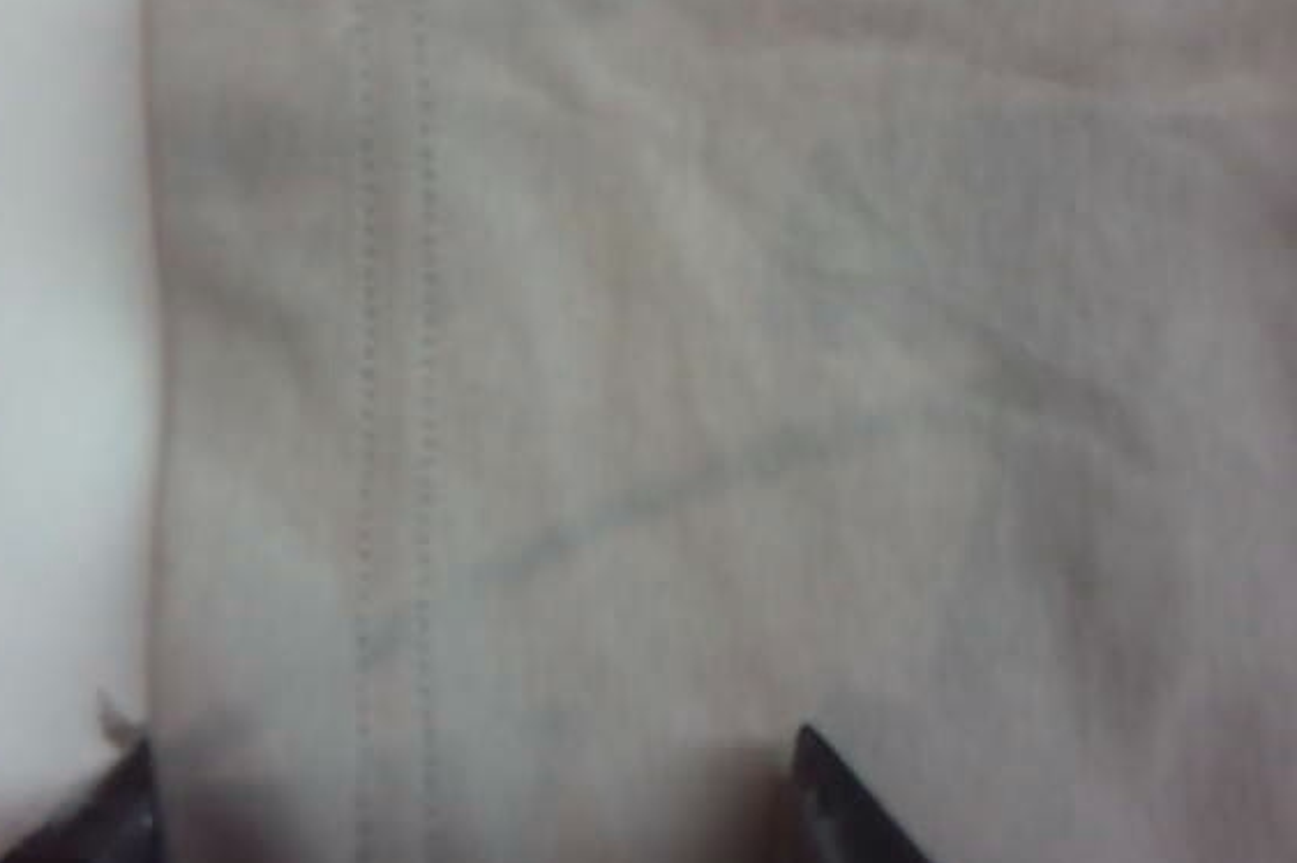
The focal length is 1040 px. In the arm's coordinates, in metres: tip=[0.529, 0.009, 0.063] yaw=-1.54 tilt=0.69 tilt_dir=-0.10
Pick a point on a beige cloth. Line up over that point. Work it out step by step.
Beige cloth: pixel (714, 340)
Where the gripper would land: (475, 758)
Offset right in the picture ≈ 0.023 m
Offset up in the picture ≈ 0.040 m
Picture right, in the arm's axes = (cos(yaw), sin(yaw)) = (cos(-1.54), sin(-1.54)) = (0.031, -1.000)
Picture up, in the arm's axes = (-sin(yaw), cos(yaw)) = (1.000, 0.031)
Move = offset right × picture right + offset up × picture up = 0.023 × (0.031, -1.000) + 0.040 × (1.000, 0.031) = (0.041, -0.022) m
New position = tip + move = (0.529, 0.009) + (0.041, -0.022) = (0.570, -0.013) m
Distance to move = √(0.041² + (-0.022)²) = 0.047 m
Already lined up (within 0.02 m)? 0.047 ≥ 0.02, so no
